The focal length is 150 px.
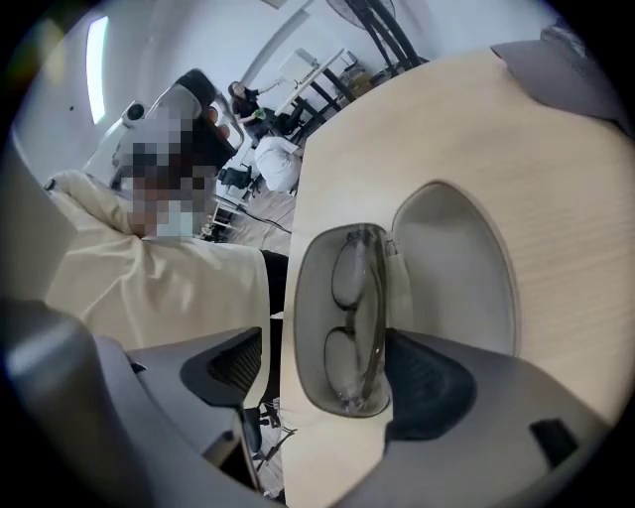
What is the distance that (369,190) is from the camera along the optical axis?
0.596 ft

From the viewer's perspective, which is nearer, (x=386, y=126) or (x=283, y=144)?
(x=386, y=126)

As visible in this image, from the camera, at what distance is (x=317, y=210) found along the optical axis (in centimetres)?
25.1

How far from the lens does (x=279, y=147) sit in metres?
1.413

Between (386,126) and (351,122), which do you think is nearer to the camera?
(386,126)

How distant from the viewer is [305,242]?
0.261 meters

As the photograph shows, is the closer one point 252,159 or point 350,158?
point 350,158

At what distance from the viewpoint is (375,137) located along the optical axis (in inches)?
7.48

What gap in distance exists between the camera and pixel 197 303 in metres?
0.216

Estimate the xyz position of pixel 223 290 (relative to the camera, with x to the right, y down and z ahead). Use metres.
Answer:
(-0.186, 0.068, 0.260)

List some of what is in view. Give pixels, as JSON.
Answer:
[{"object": "dark-framed glasses", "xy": [356, 309]}, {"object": "grey glasses case", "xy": [342, 392]}]

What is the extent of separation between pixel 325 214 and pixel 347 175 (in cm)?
7.2

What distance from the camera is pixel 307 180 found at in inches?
11.78

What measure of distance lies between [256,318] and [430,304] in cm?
30.5

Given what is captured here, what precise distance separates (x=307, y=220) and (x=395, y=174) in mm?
163

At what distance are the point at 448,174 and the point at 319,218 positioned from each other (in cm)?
18.5

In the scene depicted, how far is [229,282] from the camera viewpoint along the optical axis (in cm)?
27.5

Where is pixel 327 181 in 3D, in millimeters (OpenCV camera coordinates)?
(15, -130, 248)
